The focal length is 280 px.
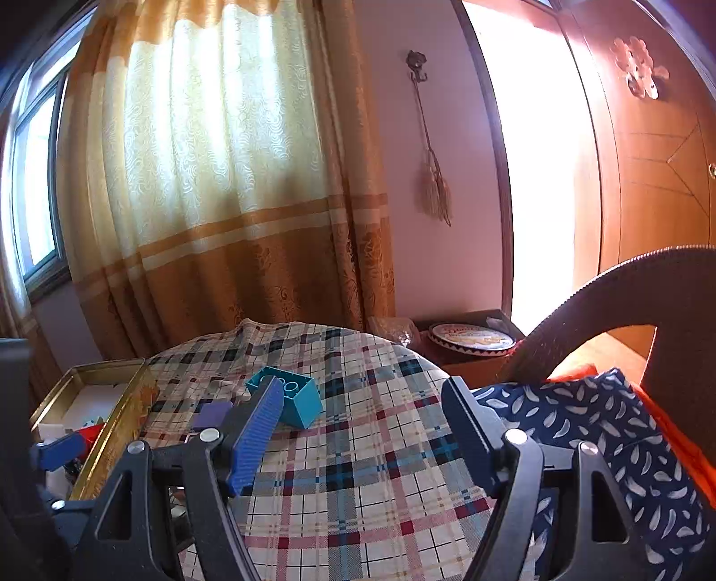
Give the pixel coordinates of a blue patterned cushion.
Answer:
[594, 429]

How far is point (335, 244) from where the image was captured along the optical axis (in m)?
0.619

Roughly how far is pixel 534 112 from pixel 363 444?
4.511 ft

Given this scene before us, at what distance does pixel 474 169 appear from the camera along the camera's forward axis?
764 millimetres

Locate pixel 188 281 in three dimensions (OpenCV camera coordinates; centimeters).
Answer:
(-45.8, -6.9, 62.4)

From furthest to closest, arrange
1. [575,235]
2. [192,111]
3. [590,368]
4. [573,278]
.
[573,278]
[575,235]
[192,111]
[590,368]

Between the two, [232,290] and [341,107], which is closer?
[341,107]

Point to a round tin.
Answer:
[472, 335]

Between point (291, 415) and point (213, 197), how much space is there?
1.957 ft

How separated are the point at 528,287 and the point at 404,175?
737mm

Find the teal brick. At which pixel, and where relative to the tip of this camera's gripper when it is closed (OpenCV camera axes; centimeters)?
[298, 402], offset (-5.4, 4.4, 8.9)

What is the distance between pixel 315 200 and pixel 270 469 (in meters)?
0.564

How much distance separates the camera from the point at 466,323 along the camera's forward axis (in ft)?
2.753

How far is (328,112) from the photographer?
1.646 ft

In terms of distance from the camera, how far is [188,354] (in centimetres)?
37.8

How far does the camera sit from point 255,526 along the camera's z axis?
0.139m

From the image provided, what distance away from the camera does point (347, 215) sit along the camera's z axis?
59.8cm

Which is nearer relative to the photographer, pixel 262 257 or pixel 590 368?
pixel 590 368

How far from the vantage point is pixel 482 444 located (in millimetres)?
69

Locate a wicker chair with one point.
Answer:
[626,309]

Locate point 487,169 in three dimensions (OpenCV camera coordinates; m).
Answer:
(0.427, -0.469, 0.774)
